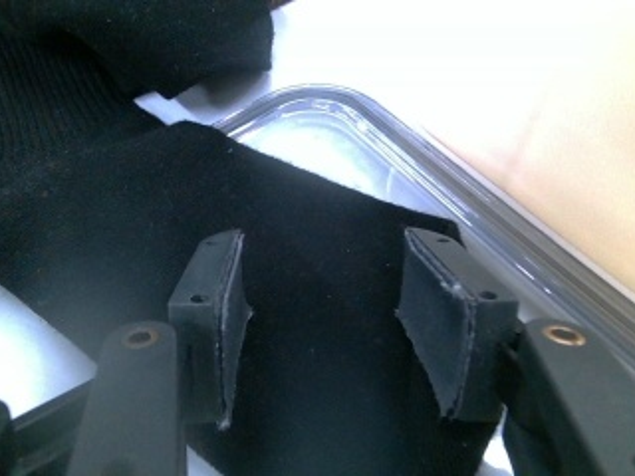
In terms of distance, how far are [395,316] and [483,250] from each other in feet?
0.140

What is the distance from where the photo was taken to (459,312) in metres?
0.072

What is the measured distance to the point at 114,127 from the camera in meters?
0.147

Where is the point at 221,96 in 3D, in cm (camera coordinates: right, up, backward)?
(-3.7, 5.4, -16.2)

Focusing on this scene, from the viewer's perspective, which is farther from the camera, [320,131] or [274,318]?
[320,131]

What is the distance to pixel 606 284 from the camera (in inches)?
4.54

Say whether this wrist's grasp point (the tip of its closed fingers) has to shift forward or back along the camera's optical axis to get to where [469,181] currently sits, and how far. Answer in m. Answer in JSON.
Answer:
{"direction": "forward", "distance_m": 0.022}

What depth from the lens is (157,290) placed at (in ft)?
0.330

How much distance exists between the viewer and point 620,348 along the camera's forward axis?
0.356 ft

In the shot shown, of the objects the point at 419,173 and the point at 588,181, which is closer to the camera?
the point at 588,181

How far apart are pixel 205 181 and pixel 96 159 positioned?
0.122 ft

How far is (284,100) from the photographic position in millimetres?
158

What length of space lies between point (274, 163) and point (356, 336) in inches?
2.31

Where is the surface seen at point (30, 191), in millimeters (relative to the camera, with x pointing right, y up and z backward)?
(-80, 13, -114)

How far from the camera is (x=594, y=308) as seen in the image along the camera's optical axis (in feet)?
0.371

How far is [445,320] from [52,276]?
0.087m

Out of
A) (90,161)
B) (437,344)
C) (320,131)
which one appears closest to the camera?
(437,344)

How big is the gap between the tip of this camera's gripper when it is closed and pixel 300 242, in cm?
1.0

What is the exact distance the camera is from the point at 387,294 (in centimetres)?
9.9

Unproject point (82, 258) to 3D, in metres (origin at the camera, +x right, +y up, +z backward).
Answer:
(-0.057, -0.005, -0.101)

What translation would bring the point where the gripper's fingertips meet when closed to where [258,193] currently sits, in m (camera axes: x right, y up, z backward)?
(-0.017, 0.021, -0.008)

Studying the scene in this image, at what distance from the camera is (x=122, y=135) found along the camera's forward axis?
0.144 m

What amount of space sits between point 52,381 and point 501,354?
0.107 metres

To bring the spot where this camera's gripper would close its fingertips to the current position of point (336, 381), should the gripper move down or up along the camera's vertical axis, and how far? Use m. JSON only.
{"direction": "down", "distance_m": 0.021}

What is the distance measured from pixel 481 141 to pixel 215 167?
0.082 m

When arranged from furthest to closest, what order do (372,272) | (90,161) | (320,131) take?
(320,131)
(90,161)
(372,272)

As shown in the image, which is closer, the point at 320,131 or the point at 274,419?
the point at 274,419
